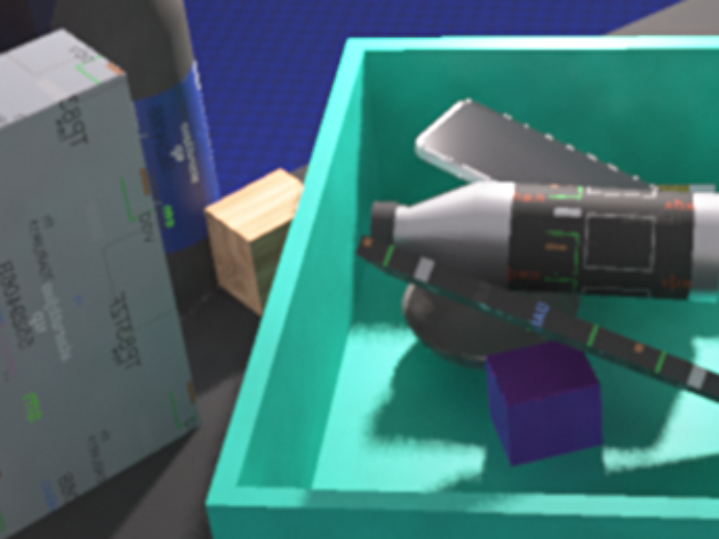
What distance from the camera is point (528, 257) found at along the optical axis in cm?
90.5

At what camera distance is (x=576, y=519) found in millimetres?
739

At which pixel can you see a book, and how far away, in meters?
(574,331), 0.793 meters

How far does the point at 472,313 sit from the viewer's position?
3.371 ft

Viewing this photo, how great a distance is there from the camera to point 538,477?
0.920 m

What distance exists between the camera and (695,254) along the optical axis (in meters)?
0.892

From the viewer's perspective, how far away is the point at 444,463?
3.072 feet

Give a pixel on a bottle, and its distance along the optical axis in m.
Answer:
(567, 238), 0.900 m
